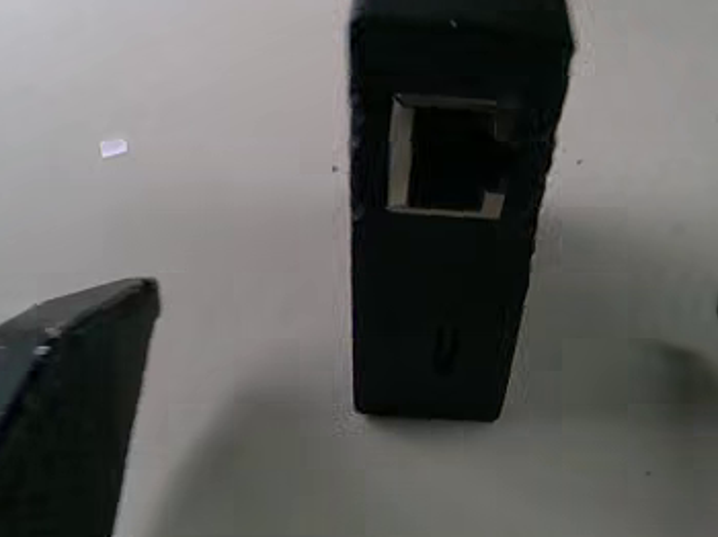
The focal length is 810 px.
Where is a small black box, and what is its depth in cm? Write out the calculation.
Location: (462, 46)
Endpoints: (351, 128), (554, 128)
Size in the image = 554 - 351 = 203 px
Actual size ≈ 1.9 cm
Distance from the camera = focal length · actual size / size in the image = 810 · 1.9 / 203 = 7.6 cm
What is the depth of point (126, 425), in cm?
8.7
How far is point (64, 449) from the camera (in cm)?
7.2
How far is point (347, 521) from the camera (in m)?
0.096
